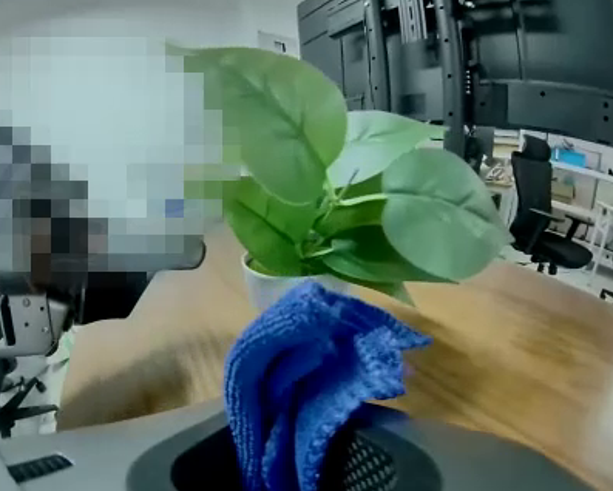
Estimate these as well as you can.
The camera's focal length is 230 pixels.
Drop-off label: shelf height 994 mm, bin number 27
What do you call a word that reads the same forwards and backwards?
A word that reads the same in both directions is called a palindrome.

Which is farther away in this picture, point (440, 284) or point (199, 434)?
point (440, 284)

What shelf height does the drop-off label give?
The label gives a shelf height of 994 mm.

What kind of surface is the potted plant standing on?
A wooden tabletop

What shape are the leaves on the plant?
The leaves are broad and oval, narrowing towards their tips.

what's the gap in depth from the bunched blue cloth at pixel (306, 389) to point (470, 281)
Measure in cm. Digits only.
20.6

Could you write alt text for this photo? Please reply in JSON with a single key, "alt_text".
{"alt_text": "A gripper's view of a crumpled blue cloth in front of a green potted plant, with an office chair in the background."}

